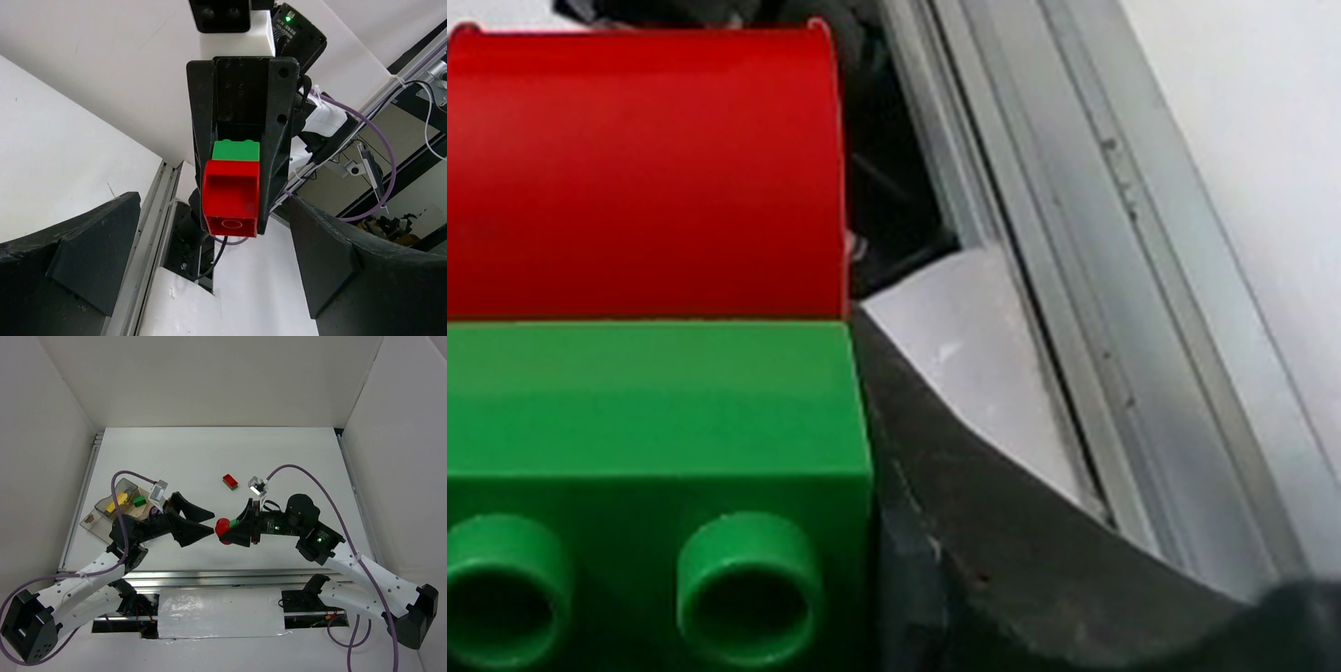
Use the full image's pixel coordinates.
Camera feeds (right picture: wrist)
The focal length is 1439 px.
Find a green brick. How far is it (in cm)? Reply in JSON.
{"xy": [624, 575], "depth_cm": 9.2}
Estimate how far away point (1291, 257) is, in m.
0.422
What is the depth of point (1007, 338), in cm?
46.4
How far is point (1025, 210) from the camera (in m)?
0.497
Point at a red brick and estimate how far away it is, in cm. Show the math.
Pixel: (631, 177)
Endpoints: (634, 34), (634, 316)
Apparent size = 316 - 34 = 282 px
Physical size ≈ 2.3 cm
Depth = focal length × physical size / apparent size = 1439 × 2.3 / 282 = 11.7 cm
